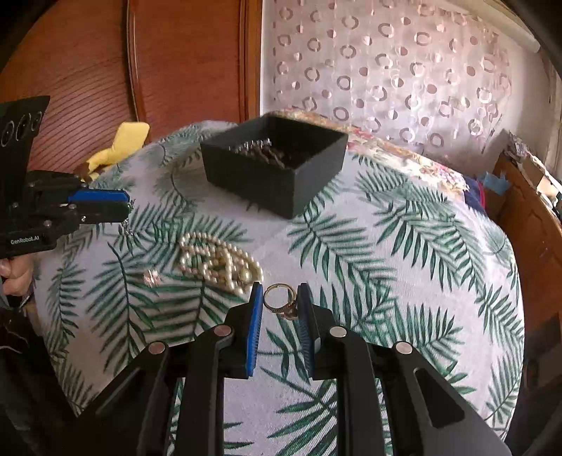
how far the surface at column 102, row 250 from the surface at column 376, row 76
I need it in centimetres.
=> 210.0 centimetres.
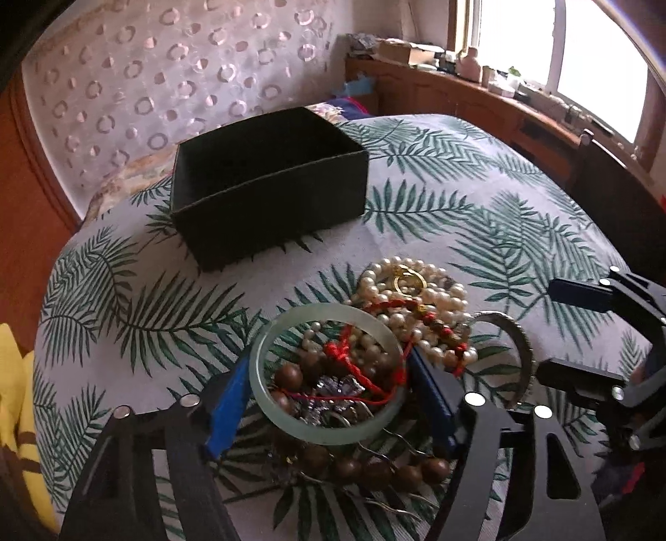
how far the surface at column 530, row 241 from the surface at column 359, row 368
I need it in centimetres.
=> 19.4 centimetres.
